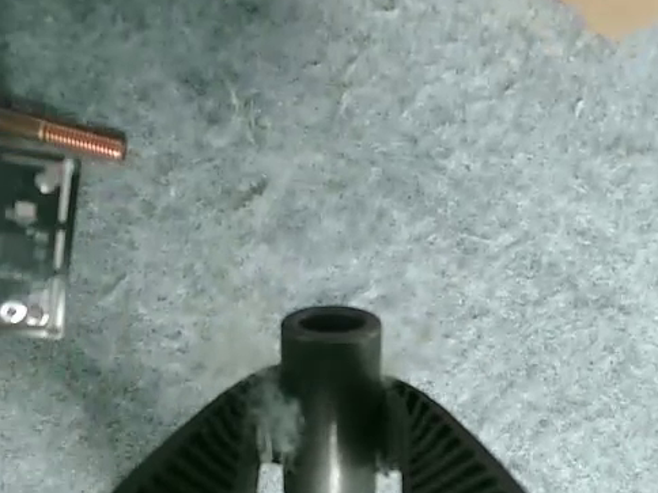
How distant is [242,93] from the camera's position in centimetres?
24.7

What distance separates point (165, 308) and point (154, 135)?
2.72 inches

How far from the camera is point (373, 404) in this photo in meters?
0.114

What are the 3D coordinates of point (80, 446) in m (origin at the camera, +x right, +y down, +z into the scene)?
(-0.102, 0.082, 0.255)

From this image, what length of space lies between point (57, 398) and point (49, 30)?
14.3 cm

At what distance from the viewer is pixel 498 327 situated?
0.865 feet

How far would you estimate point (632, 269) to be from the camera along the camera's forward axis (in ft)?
0.873

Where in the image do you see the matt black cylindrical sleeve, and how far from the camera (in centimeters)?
(331, 423), 11.1 centimeters

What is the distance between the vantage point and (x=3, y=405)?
252mm

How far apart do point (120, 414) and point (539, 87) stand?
220 mm

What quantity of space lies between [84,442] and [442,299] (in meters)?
0.160

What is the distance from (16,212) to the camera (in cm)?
23.7

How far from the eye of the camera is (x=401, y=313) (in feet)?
0.853

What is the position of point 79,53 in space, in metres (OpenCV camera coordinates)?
(-0.094, -0.073, 0.242)

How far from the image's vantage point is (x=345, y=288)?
257 mm
